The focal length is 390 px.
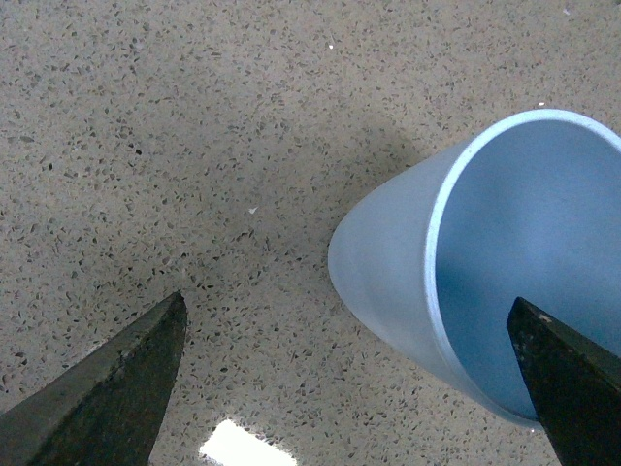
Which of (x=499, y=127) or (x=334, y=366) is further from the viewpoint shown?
(x=334, y=366)

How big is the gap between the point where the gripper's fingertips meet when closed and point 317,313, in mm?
80

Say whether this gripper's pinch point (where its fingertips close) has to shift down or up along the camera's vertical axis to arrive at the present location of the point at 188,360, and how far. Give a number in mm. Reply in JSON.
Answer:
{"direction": "down", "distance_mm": 29}

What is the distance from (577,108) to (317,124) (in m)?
0.185

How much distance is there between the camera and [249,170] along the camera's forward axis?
0.589 feet

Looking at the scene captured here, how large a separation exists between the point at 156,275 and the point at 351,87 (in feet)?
0.439

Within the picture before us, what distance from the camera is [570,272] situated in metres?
0.123

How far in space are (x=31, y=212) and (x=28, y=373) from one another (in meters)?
0.061

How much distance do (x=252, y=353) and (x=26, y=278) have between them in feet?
0.307

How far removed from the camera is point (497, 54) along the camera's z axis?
238 mm

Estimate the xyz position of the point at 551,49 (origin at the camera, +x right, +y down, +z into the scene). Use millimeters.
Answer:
(160, -125, 253)

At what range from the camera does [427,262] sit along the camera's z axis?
8.1 cm

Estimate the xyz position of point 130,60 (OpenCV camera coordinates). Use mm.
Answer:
(-79, -79, 170)

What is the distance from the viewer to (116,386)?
7.0 cm

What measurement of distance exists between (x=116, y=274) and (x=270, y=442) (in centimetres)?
9.7

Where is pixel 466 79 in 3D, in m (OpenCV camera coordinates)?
(0.092, -0.095, 0.227)

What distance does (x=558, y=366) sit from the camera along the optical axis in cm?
8.4

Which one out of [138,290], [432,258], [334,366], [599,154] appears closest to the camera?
[432,258]

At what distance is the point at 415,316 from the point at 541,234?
0.075 m

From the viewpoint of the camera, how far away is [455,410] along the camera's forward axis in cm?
19.7

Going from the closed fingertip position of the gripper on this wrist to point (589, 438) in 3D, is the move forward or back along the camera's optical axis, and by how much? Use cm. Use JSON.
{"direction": "back", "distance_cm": 2.5}

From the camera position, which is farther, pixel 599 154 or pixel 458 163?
pixel 599 154

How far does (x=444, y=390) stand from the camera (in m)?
0.197

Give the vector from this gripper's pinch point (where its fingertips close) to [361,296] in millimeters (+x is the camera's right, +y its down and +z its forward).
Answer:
(8, -3, 23)

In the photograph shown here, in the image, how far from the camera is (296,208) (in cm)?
18.4

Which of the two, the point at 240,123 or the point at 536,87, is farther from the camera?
the point at 536,87

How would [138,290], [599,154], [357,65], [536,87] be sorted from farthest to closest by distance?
[536,87]
[357,65]
[138,290]
[599,154]
